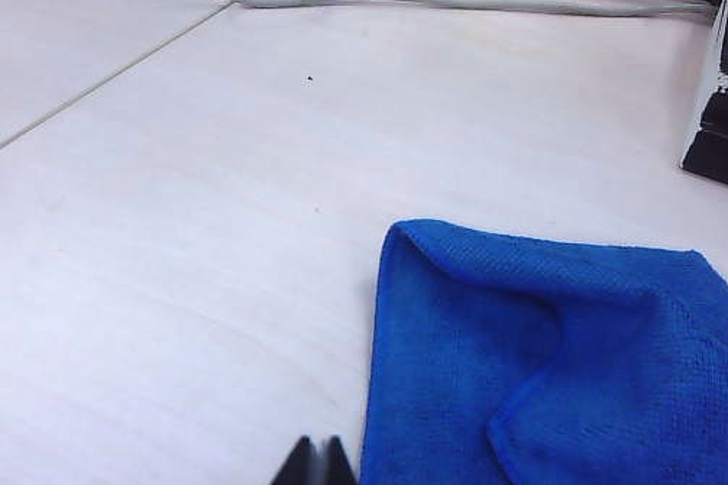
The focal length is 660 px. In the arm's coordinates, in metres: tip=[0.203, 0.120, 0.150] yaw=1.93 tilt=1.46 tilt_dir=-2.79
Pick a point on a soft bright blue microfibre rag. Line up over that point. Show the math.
Soft bright blue microfibre rag: at (588, 394)
Where the gripper would land: below the picture
Offset right in the picture ≈ 0.090 m
Offset up in the picture ≈ 0.088 m
Picture right, in the arm's axes = (cos(yaw), sin(yaw)) = (cos(1.93), sin(1.93)) = (-0.352, 0.936)
Picture up, in the arm's axes = (-sin(yaw), cos(yaw)) = (-0.936, -0.352)
Move = offset right × picture right + offset up × picture up = 0.090 × (-0.352, 0.936) + 0.088 × (-0.936, -0.352) = (-0.114, 0.053) m
Goal = tip + move = (0.203, 0.120) + (-0.114, 0.053) = (0.089, 0.173) m
Length of the move = √((-0.114)² + 0.053²) = 0.126 m
Already lined up (within 0.02 m)? 0.126 ≥ 0.02, so no
